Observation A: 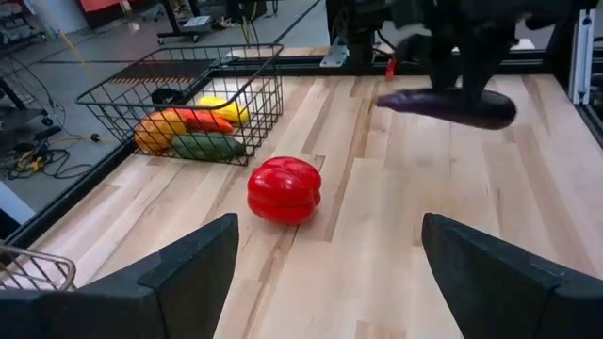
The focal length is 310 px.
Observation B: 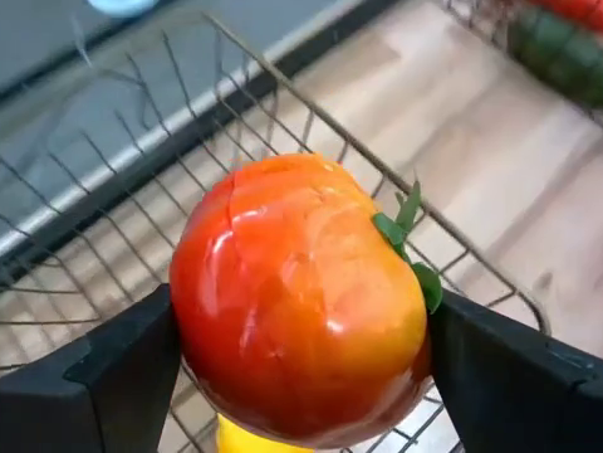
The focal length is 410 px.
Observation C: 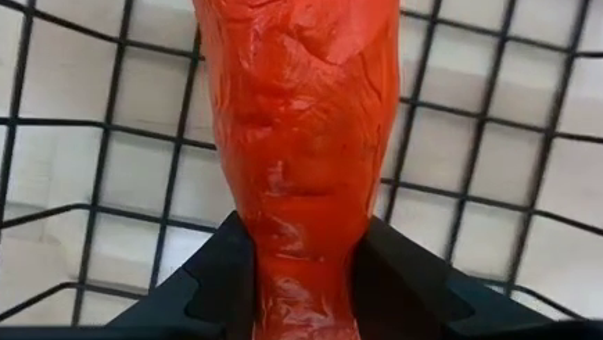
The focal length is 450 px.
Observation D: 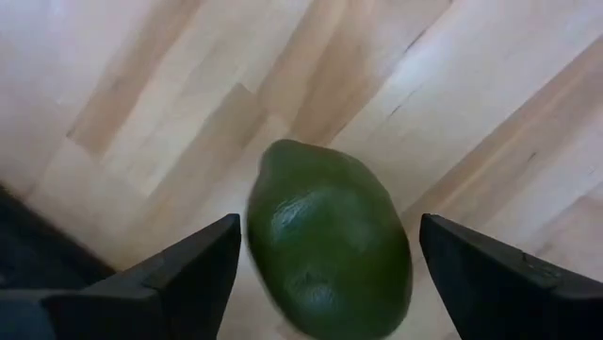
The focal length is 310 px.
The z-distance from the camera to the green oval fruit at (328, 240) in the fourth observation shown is 8.8 centimetres.
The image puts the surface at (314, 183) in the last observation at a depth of 9.2 centimetres.
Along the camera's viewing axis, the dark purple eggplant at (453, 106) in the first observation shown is 33.7 centimetres out.
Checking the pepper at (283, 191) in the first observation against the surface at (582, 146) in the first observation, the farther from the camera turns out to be the surface at (582, 146) in the first observation.
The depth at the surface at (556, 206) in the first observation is 34.4 centimetres.
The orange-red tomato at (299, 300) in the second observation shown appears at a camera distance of 8.0 centimetres.
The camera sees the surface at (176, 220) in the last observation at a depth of 14.2 centimetres.
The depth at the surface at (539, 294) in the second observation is 33.3 centimetres.
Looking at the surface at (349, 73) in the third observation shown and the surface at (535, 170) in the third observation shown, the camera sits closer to the surface at (349, 73) in the third observation shown.
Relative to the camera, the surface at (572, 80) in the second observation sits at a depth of 39.2 centimetres.
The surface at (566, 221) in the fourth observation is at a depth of 12.6 centimetres.
